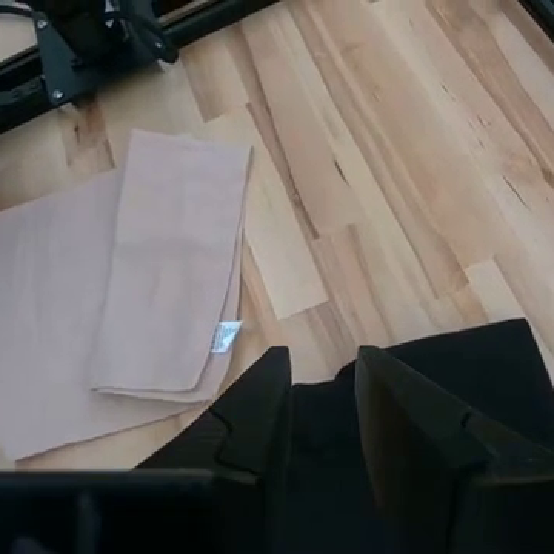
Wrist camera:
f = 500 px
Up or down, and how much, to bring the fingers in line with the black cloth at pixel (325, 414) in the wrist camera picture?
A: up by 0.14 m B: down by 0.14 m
B
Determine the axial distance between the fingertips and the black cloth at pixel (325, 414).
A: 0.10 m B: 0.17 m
B
